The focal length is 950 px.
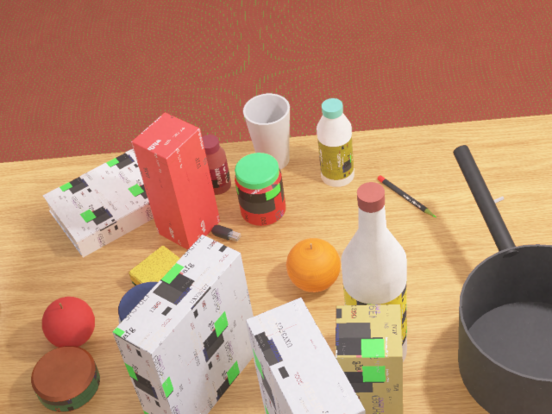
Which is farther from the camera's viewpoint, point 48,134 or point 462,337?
point 48,134

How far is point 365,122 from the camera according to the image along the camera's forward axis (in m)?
2.648

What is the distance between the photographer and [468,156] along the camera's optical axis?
1.266m

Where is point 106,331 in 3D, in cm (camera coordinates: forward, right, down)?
(130.8, -23.5, 17.3)

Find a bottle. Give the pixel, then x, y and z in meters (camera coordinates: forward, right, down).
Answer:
[335, 145], at (1.385, 0.086, -0.090)

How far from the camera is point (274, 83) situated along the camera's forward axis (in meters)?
2.803

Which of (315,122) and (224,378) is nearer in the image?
(224,378)

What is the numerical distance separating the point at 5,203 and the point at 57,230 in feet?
0.383

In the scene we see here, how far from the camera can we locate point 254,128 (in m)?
1.418

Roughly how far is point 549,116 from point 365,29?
1.492m

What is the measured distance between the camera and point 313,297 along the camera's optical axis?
51.59 inches

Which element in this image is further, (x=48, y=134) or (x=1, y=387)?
(x=48, y=134)

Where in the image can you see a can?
(65, 379)

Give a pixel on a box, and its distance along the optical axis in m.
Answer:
(372, 354), 1.025 m

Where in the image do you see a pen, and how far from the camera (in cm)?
[405,196], 141.1 cm

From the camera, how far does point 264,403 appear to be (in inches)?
44.41

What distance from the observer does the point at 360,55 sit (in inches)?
112.15

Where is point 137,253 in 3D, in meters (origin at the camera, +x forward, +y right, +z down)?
(1.400, -0.205, 0.068)

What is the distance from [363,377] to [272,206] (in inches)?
15.42

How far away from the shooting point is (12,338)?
131.6 cm

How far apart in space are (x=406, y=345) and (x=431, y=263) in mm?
154
